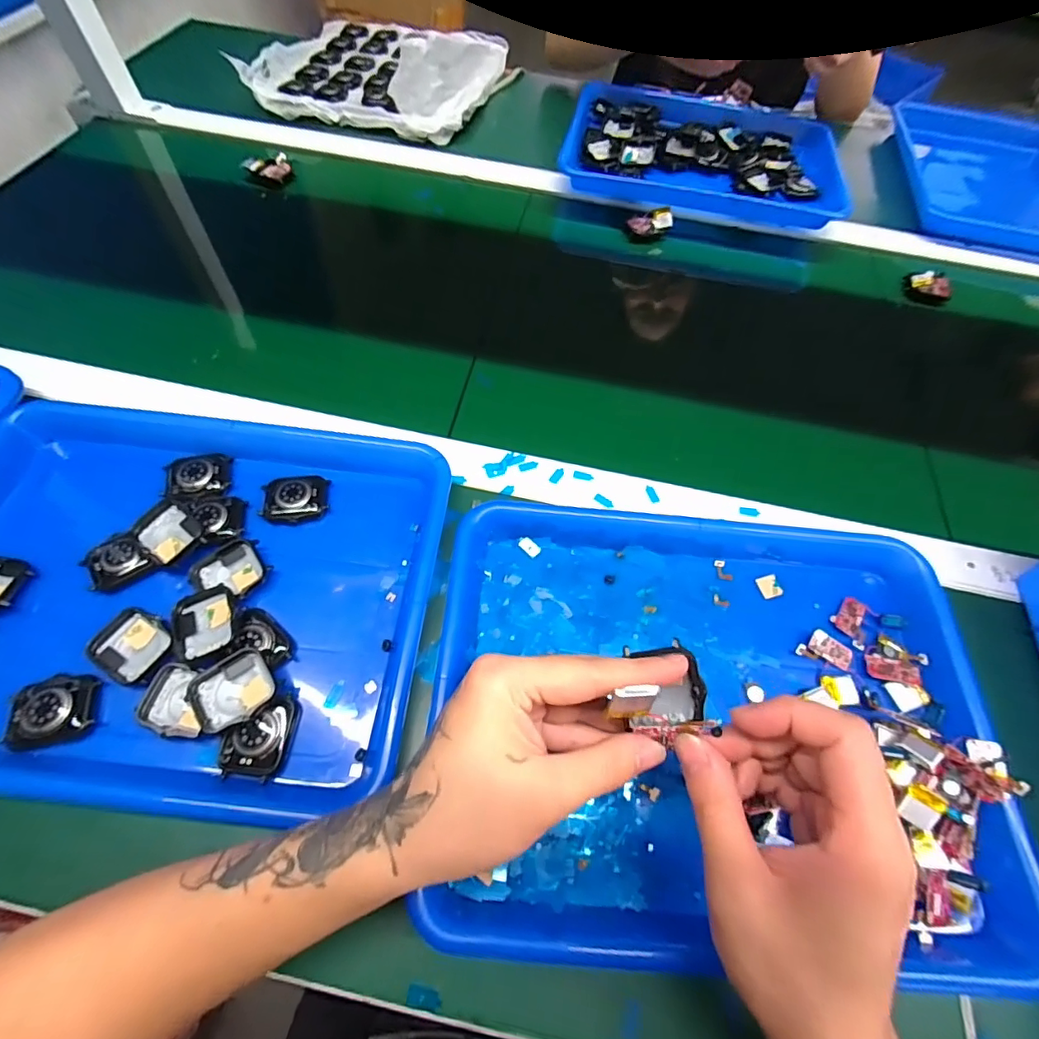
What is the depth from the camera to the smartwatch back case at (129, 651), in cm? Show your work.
Opposite edges: (157, 617), (105, 673)
Physical size across the view ≈ 4.7 cm
Size in the image = sqrt((157 - 105)^2 + (673 - 617)^2) = 76 px
Focal length ≈ 500 px
Depth = focal length * physical size / size in the image = 500 * 4.7 / 76 = 30.9 cm
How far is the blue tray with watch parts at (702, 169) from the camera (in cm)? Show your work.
Opposite edges: (563, 140), (848, 189)
Physical size across the view ≈ 36.7 cm
Size in the image = sqrt((848 - 563)^2 + (189 - 140)^2) = 289 px
Depth = focal length * physical size / size in the image = 500 * 36.7 / 289 = 63.5 cm
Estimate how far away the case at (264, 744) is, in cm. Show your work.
Opposite edges: (287, 695), (261, 782)
Physical size across the view ≈ 5.4 cm
Size in the image = sqrt((287 - 261)^2 + (782 - 695)^2) = 91 px
Depth = focal length * physical size / size in the image = 500 * 5.4 / 91 = 29.7 cm
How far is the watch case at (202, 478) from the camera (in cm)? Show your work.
Opposite edges: (165, 476), (232, 476)
Physical size across the view ≈ 4.9 cm
Size in the image = 232 - 165 = 67 px
Depth = focal length * physical size / size in the image = 500 * 4.9 / 67 = 36.6 cm
